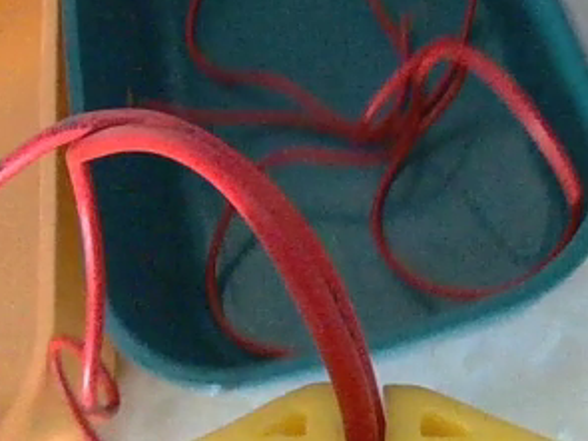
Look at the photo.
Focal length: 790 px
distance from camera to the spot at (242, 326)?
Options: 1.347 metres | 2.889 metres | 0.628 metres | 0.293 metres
0.293 metres
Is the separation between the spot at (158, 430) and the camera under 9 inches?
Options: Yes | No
No
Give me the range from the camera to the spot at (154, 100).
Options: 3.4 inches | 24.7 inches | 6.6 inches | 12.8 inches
12.8 inches
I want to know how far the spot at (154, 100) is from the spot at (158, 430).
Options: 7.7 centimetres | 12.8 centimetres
12.8 centimetres
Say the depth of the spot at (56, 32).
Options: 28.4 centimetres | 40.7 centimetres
28.4 centimetres
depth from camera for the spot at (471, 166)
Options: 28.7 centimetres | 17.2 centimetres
28.7 centimetres
